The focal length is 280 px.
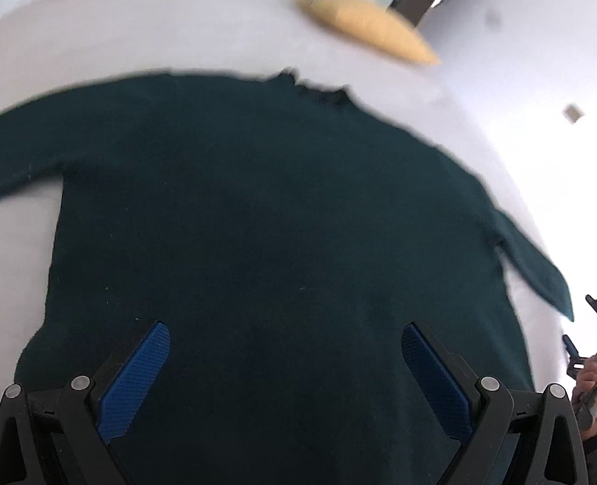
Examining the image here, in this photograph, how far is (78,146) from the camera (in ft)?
0.702

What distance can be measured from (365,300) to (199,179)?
190mm

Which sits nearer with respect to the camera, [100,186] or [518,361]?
[100,186]

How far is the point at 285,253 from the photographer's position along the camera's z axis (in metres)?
0.244

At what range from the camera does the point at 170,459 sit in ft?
0.428

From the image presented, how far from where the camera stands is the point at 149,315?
0.581 ft

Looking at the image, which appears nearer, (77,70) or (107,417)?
(107,417)

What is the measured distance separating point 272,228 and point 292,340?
99 millimetres

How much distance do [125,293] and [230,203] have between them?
0.121 m

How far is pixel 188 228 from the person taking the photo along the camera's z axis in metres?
0.222

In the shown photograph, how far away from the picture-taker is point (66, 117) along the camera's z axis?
0.221 meters

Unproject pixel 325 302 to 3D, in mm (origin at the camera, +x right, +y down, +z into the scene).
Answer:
(23, 50, 236)

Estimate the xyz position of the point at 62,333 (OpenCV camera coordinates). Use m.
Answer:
(-0.166, 0.065, 0.142)

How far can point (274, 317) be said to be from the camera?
0.700 feet

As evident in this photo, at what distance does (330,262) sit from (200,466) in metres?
0.200

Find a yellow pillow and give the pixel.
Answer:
(366, 24)

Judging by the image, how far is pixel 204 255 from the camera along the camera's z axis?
21.6 centimetres

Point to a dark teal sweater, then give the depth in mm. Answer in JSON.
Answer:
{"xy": [275, 204], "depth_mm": 267}
